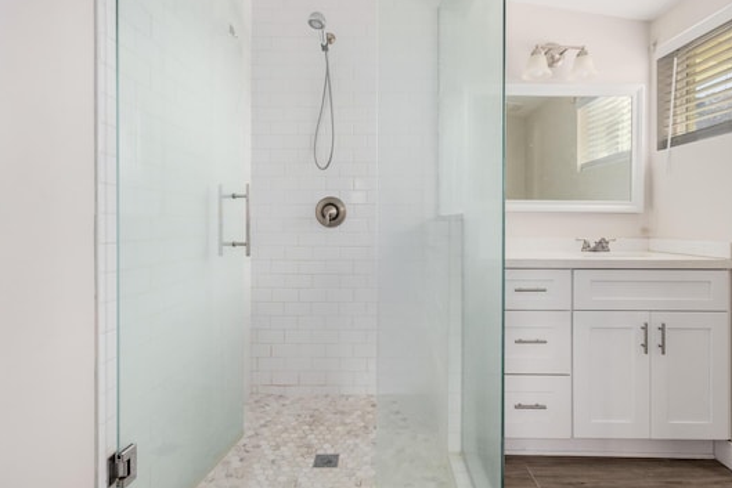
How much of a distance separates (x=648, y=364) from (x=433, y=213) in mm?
1324

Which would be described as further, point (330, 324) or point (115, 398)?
point (330, 324)

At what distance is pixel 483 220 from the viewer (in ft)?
3.85

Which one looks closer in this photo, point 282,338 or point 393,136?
point 393,136

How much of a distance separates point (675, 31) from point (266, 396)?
2956mm

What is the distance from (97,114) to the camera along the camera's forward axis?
4.03 feet

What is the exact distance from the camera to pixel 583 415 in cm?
191

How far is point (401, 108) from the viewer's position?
4.19 feet

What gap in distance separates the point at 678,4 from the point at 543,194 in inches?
44.9

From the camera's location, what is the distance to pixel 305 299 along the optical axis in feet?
8.73

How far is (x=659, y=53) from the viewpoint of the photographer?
2.29 meters

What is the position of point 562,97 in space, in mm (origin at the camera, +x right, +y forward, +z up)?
(1082, 2389, 806)

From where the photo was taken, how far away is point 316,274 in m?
2.65

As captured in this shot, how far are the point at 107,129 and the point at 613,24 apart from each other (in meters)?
2.50

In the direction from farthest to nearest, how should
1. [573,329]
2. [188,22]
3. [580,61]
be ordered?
[580,61] → [573,329] → [188,22]

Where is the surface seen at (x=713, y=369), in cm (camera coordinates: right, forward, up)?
(148, 186, -53)

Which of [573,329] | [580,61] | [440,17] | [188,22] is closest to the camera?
[440,17]

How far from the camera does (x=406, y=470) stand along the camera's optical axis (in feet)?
4.35

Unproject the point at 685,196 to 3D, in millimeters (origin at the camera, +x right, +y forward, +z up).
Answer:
(1580, 2138, 233)

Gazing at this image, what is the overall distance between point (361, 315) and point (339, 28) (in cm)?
168

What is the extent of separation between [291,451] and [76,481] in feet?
3.15

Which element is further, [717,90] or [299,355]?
[299,355]

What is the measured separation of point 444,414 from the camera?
4.43 feet
